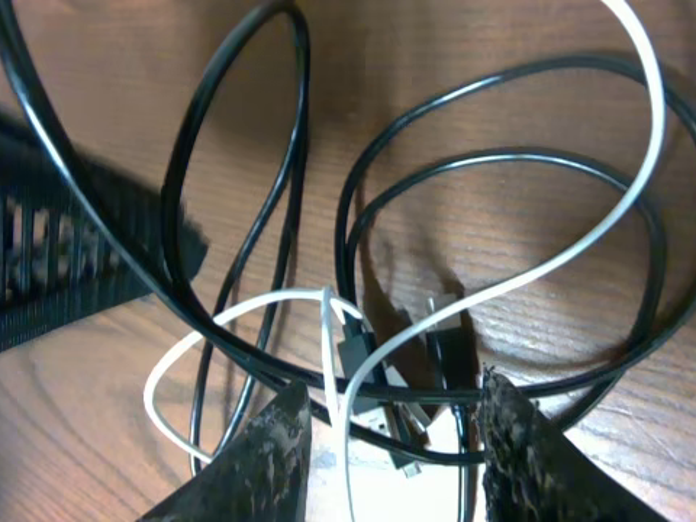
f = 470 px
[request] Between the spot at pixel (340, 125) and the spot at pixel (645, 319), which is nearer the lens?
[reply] The spot at pixel (645, 319).
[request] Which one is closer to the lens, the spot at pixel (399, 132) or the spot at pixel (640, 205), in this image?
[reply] The spot at pixel (640, 205).
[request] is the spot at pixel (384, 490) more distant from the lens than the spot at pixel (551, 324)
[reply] Yes.
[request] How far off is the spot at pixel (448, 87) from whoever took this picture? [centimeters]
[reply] 17.8 centimeters.
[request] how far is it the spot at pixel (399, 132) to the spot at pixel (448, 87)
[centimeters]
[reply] 2.5 centimeters.
